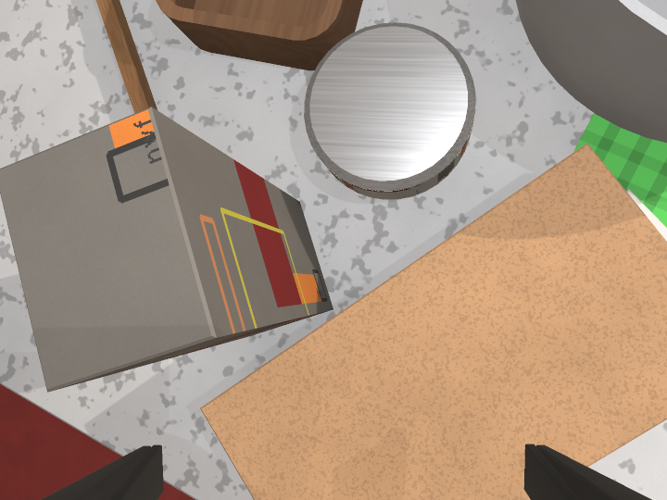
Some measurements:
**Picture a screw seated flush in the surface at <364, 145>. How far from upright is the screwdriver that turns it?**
approximately 0 degrees

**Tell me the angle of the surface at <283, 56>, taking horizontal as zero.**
approximately 90 degrees

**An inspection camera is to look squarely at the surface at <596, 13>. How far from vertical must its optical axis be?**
approximately 85 degrees

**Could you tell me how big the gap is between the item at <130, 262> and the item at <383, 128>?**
approximately 1 inch

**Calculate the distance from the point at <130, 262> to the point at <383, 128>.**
approximately 6 inches

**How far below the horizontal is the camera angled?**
approximately 79 degrees

